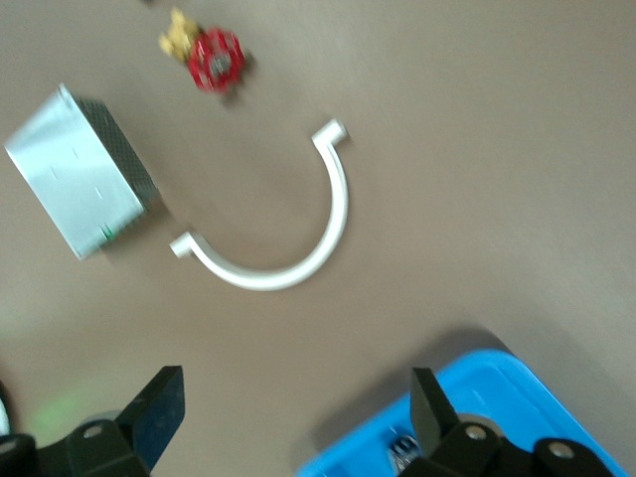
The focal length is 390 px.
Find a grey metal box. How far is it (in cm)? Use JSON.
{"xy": [72, 151], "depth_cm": 35.9}
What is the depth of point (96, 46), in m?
0.374
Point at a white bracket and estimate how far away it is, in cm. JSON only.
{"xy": [191, 242], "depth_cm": 36.4}
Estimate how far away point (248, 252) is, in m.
0.380
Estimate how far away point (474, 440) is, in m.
0.100
